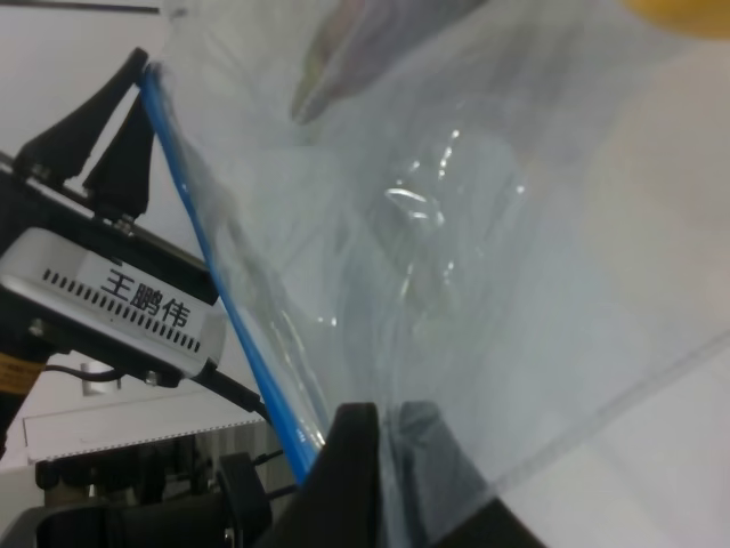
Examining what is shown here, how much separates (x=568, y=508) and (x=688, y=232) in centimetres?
12.4

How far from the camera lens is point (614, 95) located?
21.8cm

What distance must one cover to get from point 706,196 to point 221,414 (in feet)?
4.732

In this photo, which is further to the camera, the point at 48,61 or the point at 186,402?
the point at 186,402

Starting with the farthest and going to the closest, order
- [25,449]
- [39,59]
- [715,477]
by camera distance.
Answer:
1. [25,449]
2. [39,59]
3. [715,477]

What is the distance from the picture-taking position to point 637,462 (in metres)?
0.236

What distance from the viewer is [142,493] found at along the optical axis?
5770 millimetres

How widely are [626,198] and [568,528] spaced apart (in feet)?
0.438

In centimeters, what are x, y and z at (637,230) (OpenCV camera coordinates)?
(8.6, -1.5, 21.6)

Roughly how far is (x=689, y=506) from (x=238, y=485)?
454 mm

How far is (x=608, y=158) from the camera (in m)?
0.224

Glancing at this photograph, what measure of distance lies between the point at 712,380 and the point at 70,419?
1.446 metres

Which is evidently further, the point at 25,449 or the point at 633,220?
the point at 25,449

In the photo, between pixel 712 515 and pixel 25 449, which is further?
pixel 25 449

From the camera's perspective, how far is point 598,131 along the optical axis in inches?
8.95

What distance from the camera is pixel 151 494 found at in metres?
5.781

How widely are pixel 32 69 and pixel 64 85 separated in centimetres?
3.7

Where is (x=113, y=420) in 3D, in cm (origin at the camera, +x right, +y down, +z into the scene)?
(-52.8, 30.1, 146.9)

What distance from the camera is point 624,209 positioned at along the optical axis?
8.65 inches

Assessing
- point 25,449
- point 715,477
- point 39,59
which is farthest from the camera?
point 25,449

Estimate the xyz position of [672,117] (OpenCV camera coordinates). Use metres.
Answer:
(0.090, -0.047, 0.202)

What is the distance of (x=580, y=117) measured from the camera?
0.233 metres

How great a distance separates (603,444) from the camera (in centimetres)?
25.1
